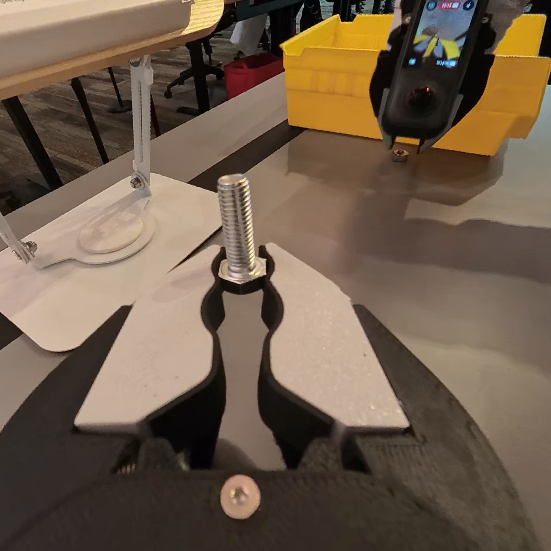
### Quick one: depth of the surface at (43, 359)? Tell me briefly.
Close to 8.4 inches.

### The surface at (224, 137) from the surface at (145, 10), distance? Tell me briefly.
Somewhere around 10.9 inches.

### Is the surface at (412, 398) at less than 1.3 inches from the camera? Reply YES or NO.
NO

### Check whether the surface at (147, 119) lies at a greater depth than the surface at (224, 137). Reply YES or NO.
NO

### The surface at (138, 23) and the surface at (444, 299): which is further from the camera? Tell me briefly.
Looks like the surface at (444, 299).

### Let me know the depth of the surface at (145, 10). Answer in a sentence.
It's roughly 7.6 inches from the lens.

